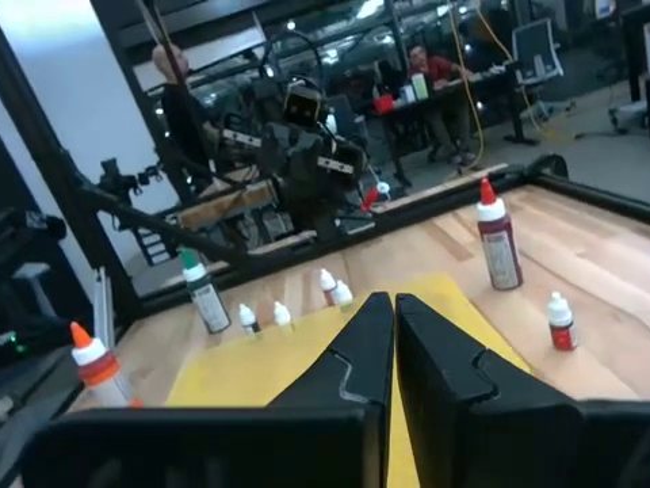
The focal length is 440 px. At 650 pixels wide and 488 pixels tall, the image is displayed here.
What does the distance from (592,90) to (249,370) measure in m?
5.374

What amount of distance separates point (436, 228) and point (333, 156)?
220 mm

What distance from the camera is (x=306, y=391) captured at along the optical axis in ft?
0.202

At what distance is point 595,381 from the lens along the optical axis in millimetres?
306

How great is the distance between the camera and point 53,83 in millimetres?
2989

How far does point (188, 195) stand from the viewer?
2.294 m

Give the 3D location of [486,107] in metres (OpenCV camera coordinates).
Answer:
(1.736, -1.458, 4.577)

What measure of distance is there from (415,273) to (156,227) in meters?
0.434

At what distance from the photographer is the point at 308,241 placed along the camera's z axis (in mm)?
799

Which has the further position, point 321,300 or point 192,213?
point 192,213

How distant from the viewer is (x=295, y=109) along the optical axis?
1.969ft

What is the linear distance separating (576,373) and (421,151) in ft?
14.579

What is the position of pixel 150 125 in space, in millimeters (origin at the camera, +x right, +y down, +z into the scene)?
(-1103, -756, 2883)

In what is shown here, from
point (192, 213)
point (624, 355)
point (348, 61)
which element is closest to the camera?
point (624, 355)

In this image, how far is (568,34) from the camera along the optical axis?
172.67 inches

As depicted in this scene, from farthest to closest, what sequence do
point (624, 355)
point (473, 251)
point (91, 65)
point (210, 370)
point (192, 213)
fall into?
point (91, 65) > point (192, 213) > point (473, 251) > point (210, 370) > point (624, 355)

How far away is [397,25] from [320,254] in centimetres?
416.6

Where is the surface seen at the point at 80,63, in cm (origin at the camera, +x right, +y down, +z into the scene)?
(-162.6, -120.8, 304.2)

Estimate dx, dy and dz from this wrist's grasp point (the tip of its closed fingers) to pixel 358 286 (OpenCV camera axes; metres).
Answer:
(0.027, 0.040, 0.491)

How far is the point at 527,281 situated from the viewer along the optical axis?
0.461m

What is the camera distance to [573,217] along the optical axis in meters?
0.568

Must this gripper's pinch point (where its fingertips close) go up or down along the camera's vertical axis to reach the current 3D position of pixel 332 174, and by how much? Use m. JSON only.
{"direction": "up", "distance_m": 0.114}

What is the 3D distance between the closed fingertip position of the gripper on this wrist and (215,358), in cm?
34.0

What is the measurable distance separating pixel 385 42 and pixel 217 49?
160.2 cm

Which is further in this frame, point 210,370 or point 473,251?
point 473,251

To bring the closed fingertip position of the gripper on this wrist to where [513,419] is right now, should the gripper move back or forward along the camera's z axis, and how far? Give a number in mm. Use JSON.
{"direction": "back", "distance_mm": 63}
